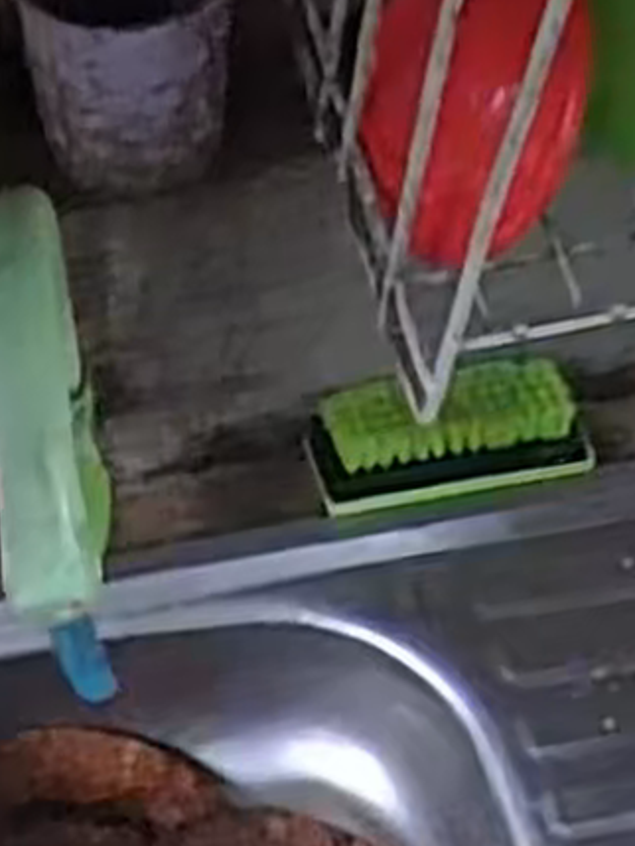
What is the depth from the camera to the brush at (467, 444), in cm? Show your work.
Edges: (307, 456), (578, 404)
Real size across the line of sight ≈ 13.8 cm
Size in pixels = sqrt((578 - 307)^2 + (456 - 404)^2) = 276 px
Focal length ≈ 1560 px
Distance = focal length * real size / size in pixels = 1560 * 13.8 / 276 = 78.0 cm
